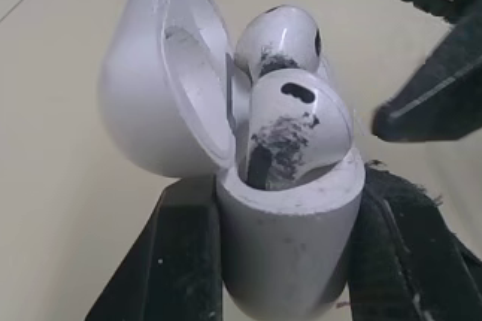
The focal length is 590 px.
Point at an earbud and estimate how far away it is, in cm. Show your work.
Pixel: (299, 121)
Edge pixels: (297, 184), (304, 71)
Span in the image = sqrt((304 - 297)**2 + (184 - 71)**2) = 113 px
Actual span ~ 1.6 cm
Distance from the camera = focal length * actual span / span in the image = 590 * 1.6 / 113 = 8.4 cm
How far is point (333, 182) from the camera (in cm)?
7.6
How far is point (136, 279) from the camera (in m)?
0.067
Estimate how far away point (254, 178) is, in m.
0.078
